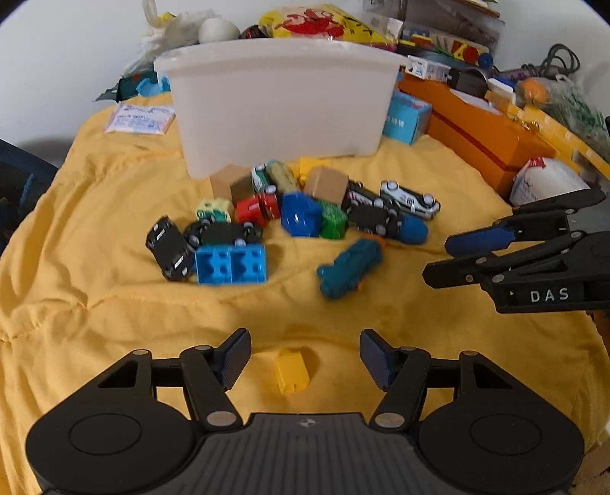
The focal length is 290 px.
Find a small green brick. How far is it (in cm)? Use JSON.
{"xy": [333, 217], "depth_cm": 23.0}
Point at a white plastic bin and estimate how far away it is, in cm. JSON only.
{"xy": [251, 102], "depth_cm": 23.6}
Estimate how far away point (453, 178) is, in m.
0.321
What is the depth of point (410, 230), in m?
0.238
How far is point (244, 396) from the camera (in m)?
0.149
